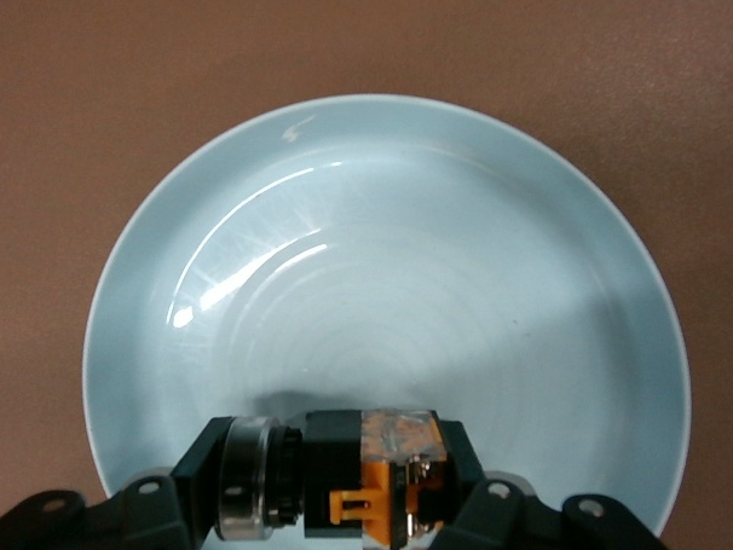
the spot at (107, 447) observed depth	157mm
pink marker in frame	0
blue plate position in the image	(386, 225)
